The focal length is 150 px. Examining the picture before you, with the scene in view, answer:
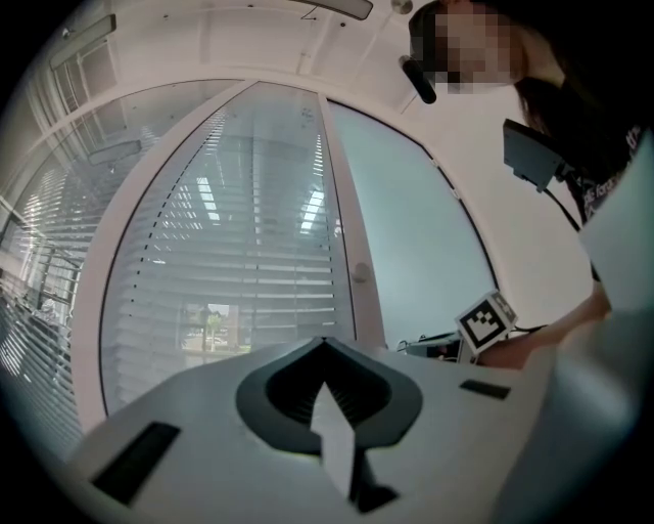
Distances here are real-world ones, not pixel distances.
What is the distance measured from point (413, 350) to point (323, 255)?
24.4cm

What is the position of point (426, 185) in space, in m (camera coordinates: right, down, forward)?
(0.523, -0.396, 0.672)

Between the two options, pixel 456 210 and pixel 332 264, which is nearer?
pixel 332 264

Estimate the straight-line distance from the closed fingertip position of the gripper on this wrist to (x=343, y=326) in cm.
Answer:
10.6

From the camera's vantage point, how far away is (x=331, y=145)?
0.377 metres

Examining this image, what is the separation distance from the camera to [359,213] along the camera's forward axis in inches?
11.58

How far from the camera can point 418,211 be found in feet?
1.853

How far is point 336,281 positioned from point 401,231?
37.8 cm

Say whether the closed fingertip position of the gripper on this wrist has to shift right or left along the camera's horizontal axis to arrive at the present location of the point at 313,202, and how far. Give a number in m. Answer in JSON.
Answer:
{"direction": "left", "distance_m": 0.034}

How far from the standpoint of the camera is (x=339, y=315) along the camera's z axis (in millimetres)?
216

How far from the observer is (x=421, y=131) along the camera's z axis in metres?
1.192

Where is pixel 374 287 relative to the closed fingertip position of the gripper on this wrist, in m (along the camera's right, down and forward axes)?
(0.068, -0.013, 0.125)

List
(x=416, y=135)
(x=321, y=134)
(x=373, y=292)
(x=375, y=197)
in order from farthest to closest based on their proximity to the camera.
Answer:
(x=416, y=135)
(x=375, y=197)
(x=321, y=134)
(x=373, y=292)

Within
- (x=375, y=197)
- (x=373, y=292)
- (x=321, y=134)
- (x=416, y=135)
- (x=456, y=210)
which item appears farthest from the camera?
(x=416, y=135)

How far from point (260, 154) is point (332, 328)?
41.3cm

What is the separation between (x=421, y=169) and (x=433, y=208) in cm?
33.5

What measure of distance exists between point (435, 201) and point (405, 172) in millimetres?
212

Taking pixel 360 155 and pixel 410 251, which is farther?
pixel 360 155

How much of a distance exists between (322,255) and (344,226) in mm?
66

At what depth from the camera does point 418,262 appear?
18.08 inches

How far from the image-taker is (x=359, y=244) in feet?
0.863

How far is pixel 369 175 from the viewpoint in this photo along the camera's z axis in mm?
590

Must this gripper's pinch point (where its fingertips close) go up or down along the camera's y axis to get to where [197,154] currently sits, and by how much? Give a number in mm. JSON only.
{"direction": "up", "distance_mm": 303}

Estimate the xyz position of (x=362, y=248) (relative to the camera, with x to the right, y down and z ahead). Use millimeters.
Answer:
(62, -23, 261)

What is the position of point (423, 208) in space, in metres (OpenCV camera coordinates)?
(0.421, -0.231, 0.582)

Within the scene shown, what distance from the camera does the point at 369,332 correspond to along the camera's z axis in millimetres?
204

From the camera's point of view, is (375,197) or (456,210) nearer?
(375,197)
